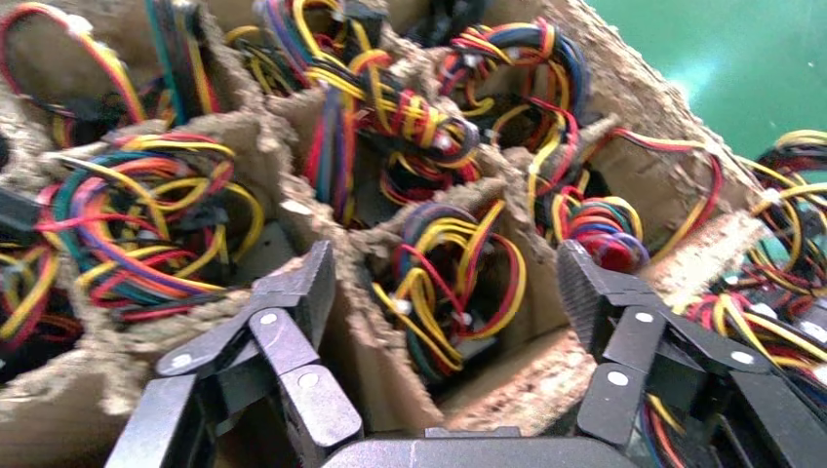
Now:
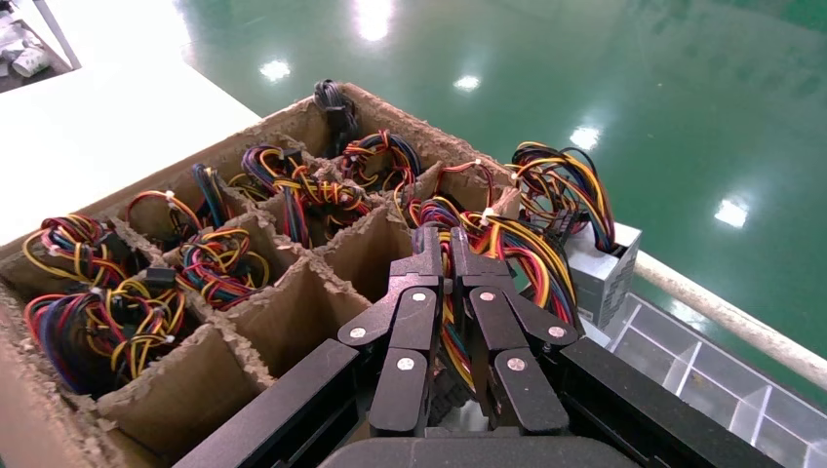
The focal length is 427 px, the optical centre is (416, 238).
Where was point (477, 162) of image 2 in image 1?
[707, 149]
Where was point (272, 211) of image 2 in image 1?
[294, 120]
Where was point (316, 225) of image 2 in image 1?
[367, 163]
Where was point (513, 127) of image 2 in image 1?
hidden
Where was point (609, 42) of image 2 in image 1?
out of view
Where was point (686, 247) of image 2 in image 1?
hidden
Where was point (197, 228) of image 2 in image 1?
[133, 116]
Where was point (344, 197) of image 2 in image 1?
[444, 141]
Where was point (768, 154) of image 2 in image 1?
out of view
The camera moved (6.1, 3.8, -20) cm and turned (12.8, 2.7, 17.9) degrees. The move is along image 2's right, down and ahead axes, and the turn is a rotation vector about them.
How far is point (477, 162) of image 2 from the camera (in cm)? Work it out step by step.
Same point in image 1: (707, 149)
Lens distortion: small
With the camera's turn undone = (707, 149) rotated by (-12.8, -2.7, -17.9) degrees = (644, 169)
Parallax in x = 644 - 477 = 167 px
Pixels from centre = 644 - 416 = 228 px
Depth = (focal length * move right - pixels from centre * move ahead) / parallax = (427 * 6.1 - 228 * (-20)) / 167 = (2604.7 - (-4560)) / 167 = 7164.7 / 167 = 42.9 cm
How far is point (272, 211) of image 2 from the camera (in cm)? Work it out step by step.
Same point in image 1: (294, 120)
Lens distortion: small
With the camera's turn undone = (294, 120) rotated by (-12.8, -2.7, -17.9) degrees = (260, 261)
Parallax in y = 261 - 211 = 50 px
Pixels from centre = 261 - 238 = 23 px
Depth = (focal length * move down - pixels from centre * move ahead) / parallax = (427 * 3.8 - 23 * (-20)) / 50 = (1622.6 - (-460)) / 50 = 2082.6 / 50 = 41.7 cm
